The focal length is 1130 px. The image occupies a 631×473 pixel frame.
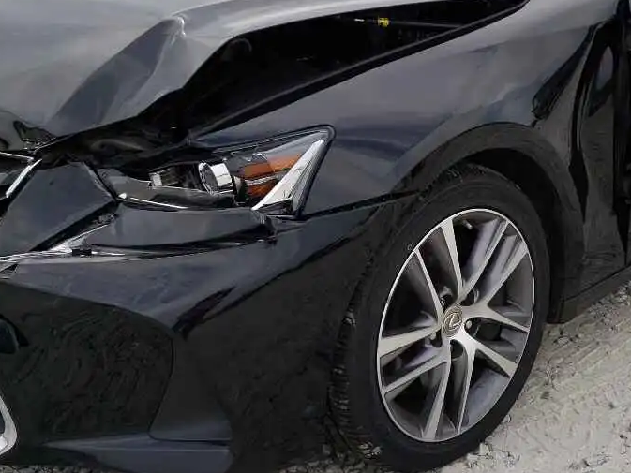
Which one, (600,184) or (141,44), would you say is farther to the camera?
(600,184)

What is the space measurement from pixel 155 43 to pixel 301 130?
1.17 ft

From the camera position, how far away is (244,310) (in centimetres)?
230

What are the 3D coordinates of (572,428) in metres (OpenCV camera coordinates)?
(0.69, 0.51, 3.04)

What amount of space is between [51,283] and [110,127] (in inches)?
13.2

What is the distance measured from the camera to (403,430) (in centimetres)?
270

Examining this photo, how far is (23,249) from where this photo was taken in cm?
230

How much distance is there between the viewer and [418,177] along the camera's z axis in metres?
2.47

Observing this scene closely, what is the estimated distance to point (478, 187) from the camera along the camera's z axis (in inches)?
104

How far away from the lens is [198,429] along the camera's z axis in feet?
7.78

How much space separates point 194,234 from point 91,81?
0.40 m

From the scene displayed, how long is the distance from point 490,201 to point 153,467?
974 millimetres

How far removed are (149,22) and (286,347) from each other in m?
0.75

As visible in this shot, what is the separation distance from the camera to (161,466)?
2377 mm

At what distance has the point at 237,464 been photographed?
2422 millimetres

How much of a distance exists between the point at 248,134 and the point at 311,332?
439 millimetres

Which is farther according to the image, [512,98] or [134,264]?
[512,98]

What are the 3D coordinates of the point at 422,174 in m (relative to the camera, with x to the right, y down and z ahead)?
(0.24, -0.14, 2.48)

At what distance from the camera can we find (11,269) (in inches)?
89.6

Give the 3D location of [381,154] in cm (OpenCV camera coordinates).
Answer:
(14, -18, 242)
